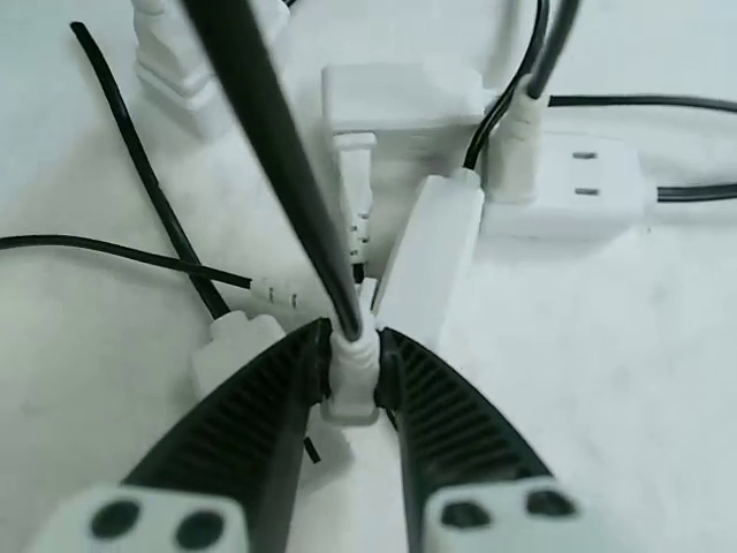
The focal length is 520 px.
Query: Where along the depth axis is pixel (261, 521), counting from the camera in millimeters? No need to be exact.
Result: 78
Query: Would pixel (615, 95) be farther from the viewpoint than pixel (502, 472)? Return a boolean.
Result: true
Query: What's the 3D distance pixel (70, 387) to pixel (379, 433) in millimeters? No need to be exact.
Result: 97
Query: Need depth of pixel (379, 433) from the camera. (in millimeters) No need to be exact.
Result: 157
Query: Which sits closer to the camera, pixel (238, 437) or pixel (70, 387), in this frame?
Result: pixel (238, 437)
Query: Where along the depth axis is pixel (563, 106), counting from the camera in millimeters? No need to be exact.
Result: 198
